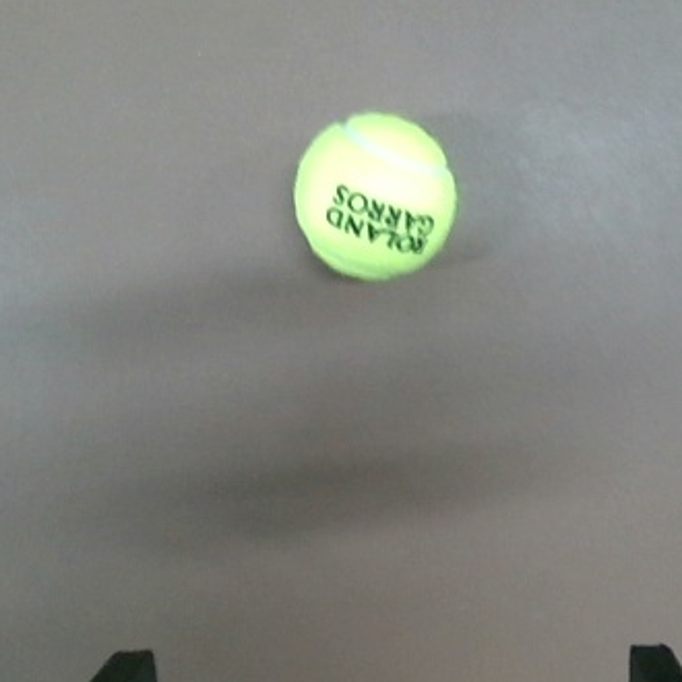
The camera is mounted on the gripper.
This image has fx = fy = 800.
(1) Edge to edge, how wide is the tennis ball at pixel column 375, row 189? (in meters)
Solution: The tennis ball at pixel column 375, row 189: about 0.066 meters.
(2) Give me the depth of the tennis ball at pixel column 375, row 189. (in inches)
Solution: It's roughly 12.7 inches from the lens.
